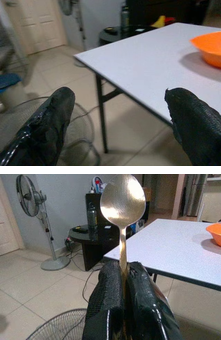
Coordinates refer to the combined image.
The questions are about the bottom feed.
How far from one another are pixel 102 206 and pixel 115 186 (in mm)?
19

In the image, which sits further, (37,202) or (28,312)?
(37,202)

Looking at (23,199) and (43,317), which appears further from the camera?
(23,199)

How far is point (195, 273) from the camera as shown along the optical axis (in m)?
0.383

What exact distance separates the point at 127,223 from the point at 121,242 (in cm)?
1.6

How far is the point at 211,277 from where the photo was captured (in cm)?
36.6

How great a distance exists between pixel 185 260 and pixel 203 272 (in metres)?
0.072

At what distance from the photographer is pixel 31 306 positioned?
1152mm

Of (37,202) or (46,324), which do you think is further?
(37,202)

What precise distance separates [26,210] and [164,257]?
1429 millimetres

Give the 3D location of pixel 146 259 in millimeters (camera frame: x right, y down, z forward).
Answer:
(111, 10, 466)

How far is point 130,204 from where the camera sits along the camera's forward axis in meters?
0.115

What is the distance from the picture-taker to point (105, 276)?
0.075m

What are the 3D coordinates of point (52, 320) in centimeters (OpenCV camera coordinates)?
(-20.3, 21.2, 47.1)

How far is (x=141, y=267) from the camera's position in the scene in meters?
0.085

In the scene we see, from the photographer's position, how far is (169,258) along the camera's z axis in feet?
1.536

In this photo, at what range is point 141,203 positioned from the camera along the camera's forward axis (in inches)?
4.53
